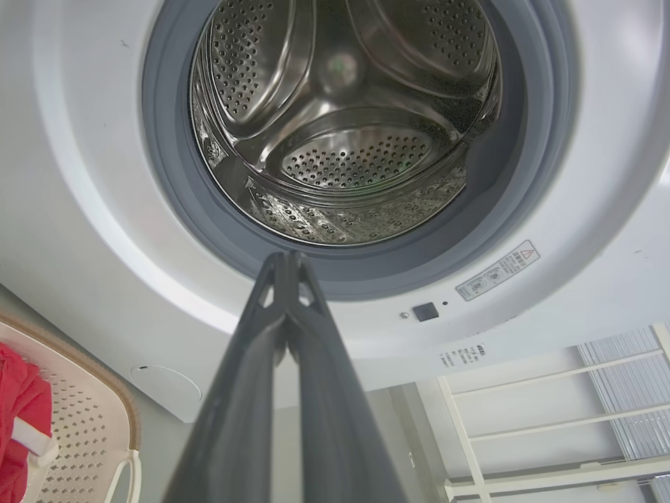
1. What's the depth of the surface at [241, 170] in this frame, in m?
about 0.662 m
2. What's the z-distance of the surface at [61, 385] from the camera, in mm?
about 351 mm
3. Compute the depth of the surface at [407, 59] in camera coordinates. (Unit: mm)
about 573 mm
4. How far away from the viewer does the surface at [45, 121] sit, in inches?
about 10.1 in
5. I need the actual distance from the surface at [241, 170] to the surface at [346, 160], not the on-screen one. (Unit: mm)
about 211 mm
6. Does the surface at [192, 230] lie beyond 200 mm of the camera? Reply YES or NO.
YES
